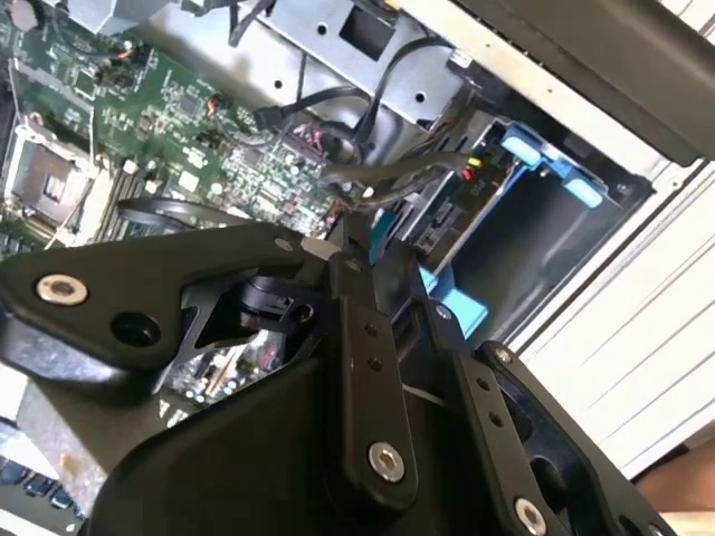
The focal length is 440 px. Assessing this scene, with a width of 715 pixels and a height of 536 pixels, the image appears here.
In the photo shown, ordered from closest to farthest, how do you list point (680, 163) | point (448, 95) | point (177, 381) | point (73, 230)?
point (680, 163), point (448, 95), point (73, 230), point (177, 381)

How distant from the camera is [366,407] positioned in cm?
7.1

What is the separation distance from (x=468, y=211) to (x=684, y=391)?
341 millimetres

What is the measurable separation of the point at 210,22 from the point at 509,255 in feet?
0.856

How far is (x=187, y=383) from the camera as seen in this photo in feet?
1.396

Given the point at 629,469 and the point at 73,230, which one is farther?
the point at 629,469

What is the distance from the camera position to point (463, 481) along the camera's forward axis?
0.239 feet

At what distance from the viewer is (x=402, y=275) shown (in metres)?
0.135

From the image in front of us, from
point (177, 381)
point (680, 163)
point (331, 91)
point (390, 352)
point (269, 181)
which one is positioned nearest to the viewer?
point (390, 352)

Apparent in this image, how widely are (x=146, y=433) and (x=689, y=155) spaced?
0.640 ft

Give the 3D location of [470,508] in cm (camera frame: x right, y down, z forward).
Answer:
(1.8, 3.8, 6.8)

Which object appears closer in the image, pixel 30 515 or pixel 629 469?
pixel 30 515

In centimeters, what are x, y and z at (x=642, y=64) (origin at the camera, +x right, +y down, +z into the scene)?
(10.0, -7.1, 15.3)

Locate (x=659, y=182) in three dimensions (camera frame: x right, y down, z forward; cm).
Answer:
(11.7, -3.3, 16.9)

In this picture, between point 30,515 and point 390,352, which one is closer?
point 390,352

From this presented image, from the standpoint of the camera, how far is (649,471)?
488 millimetres

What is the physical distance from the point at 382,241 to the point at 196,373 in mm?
259

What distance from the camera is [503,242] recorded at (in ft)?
0.930

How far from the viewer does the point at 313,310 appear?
109mm

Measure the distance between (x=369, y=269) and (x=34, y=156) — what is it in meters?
0.360

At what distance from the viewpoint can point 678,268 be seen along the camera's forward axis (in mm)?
349

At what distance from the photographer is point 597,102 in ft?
0.526

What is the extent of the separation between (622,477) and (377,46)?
212 mm
